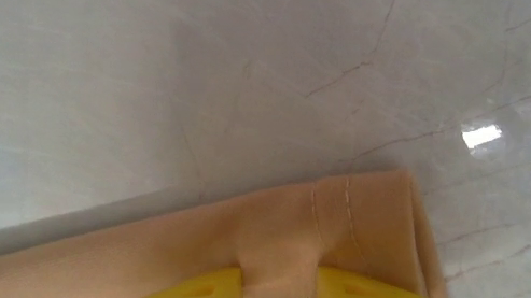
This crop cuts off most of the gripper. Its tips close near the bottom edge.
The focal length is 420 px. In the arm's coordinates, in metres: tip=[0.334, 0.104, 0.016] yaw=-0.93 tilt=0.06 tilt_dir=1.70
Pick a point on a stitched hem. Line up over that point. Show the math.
Stitched hem: pixel (362, 214)
Spot straight below the gripper: (277, 288)
Error right in the picture ≈ 0.016 m
Error up in the picture ≈ 0.022 m
Picture right, in the arm's axes = (cos(yaw), sin(yaw)) = (cos(-0.93), sin(-0.93)) = (0.598, -0.802)
Picture up, in the arm's axes = (-sin(yaw), cos(yaw)) = (0.802, 0.598)
Move = error right × picture right + error up × picture up = 0.016 × (0.598, -0.802) + 0.022 × (0.802, 0.598) = (0.027, 0.000) m
Target = tip + move = (0.334, 0.104) + (0.027, 0.000) = (0.361, 0.104) m
Distance to move = √(0.027² + 0.000²) = 0.027 m
Lined up already (within 0.02 m)? 0.027 ≥ 0.02, so no
